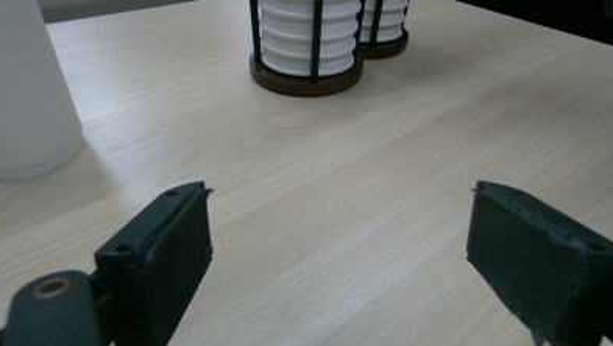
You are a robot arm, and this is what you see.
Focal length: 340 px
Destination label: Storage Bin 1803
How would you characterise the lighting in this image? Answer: Soft and somewhat dim.
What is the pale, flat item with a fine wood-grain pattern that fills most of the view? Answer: It appears to be a tabletop or a similar work surface.
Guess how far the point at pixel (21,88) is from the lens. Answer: About 180 mm.
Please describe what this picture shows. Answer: The picture shows two dark gripper fingers over a pale wood-grain surface, with a plain white rounded object at the left and two ribbed white objects in dark frames towards the back.
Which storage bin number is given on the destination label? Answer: The destination label gives storage bin number 1803.
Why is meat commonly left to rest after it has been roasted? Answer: Resting allows the meat to retain more of its juices when it is carved.
